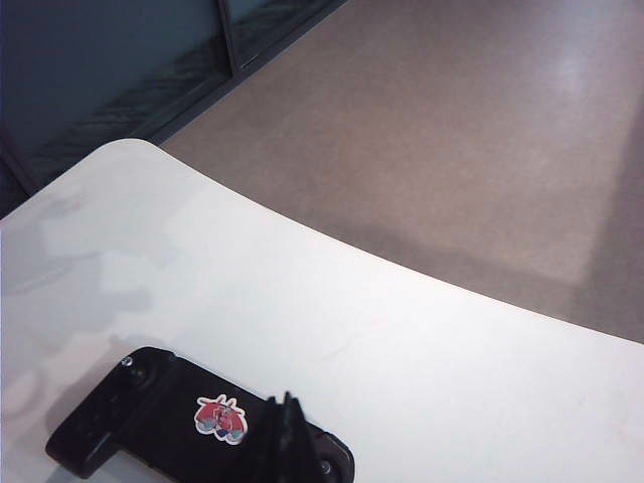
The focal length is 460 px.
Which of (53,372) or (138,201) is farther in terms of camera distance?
(138,201)

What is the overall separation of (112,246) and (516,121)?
1.791 metres

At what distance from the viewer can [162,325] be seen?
17.37 inches

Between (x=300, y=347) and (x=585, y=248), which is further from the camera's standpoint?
(x=585, y=248)

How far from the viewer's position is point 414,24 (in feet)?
8.015

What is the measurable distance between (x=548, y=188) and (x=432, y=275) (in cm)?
59.5

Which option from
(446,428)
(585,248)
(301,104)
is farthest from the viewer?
(301,104)

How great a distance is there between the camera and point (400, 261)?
1.448m

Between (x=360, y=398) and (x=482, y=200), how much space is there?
134.9 centimetres

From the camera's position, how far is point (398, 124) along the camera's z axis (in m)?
1.902

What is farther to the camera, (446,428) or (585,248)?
(585,248)

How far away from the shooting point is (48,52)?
1377mm

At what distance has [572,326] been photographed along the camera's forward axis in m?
0.433

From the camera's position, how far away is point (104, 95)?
1603 mm

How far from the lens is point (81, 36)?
4.730ft

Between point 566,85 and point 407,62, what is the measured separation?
71.7cm

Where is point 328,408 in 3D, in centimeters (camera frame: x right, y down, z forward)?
(0.1, 14.3, 38.9)

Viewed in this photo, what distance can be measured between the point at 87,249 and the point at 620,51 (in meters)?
2.579

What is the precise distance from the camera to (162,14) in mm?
1670

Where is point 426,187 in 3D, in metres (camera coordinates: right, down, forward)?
(0.356, -0.190, 1.657)

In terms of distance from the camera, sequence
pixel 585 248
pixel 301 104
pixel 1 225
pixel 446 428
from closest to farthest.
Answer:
pixel 446 428 → pixel 1 225 → pixel 585 248 → pixel 301 104

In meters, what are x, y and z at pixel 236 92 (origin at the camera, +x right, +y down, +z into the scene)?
(-0.412, -0.672, 2.081)

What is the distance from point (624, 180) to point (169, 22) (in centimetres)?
176.1
